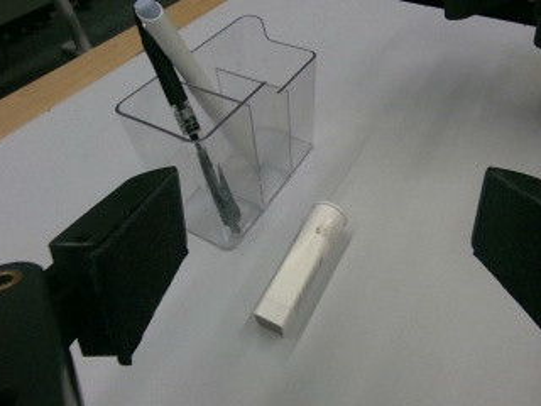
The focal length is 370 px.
How much farther off is the spot at pixel [183, 19] than the spot at pixel [536, 219]? Tell me briefly. -> by 45.8 centimeters
the spot at pixel [105, 364] further than 10 centimeters from cam
Answer yes or no. -> Yes.
Depth estimate for the black pen located at [176, 82], please. Answer in a sentence. -> It's 21.9 centimeters away.
Depth comparison between the spot at pixel [63, 252] and the spot at pixel [178, 36]: which is farther? Answer in a sentence. -> The spot at pixel [178, 36] lies farther out.
